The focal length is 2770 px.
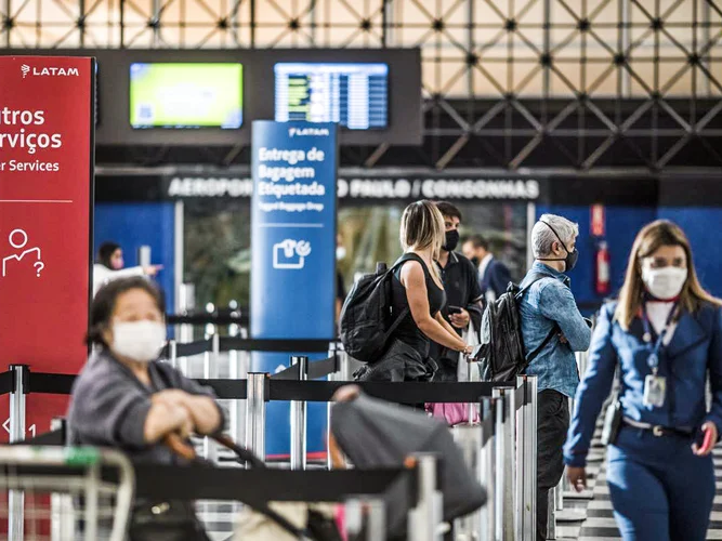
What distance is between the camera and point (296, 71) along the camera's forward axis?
25.8 meters

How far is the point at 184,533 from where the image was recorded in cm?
839

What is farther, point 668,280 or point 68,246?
point 68,246

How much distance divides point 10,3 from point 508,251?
10.2 metres

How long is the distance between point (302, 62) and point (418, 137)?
1.37 meters

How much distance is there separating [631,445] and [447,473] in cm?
119

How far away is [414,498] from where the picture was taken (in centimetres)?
753

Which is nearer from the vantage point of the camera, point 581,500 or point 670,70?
point 581,500

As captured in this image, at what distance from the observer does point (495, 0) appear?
50.5m

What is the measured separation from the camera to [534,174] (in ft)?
163

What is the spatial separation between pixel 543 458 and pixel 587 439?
453cm

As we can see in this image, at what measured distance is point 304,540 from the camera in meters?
8.98

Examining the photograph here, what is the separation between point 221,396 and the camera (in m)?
14.2

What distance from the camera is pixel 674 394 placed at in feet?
30.7

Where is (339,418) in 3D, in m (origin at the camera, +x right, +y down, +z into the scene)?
(-0.06, 0.44, 8.20)

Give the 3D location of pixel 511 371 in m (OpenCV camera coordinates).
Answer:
(0.75, 0.51, 13.86)

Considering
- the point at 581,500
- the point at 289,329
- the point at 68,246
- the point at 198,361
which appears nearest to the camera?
the point at 68,246

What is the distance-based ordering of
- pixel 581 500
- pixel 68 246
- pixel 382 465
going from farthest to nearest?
pixel 581 500, pixel 68 246, pixel 382 465

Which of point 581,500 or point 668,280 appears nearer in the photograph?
point 668,280

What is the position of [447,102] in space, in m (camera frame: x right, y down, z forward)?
(1.59, -3.09, 50.76)

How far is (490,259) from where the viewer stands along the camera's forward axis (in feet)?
103

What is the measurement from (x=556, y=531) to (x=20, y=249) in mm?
3857

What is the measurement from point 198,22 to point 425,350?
36.6 meters
